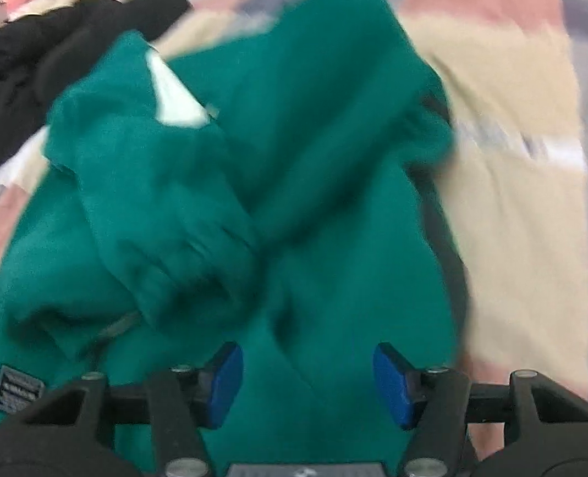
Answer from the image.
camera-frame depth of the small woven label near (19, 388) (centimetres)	26.1
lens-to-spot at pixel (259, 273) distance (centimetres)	26.0
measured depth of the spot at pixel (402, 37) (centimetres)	33.1
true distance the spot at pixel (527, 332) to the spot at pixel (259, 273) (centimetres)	17.7
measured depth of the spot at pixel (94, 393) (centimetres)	7.9
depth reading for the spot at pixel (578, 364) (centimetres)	19.9
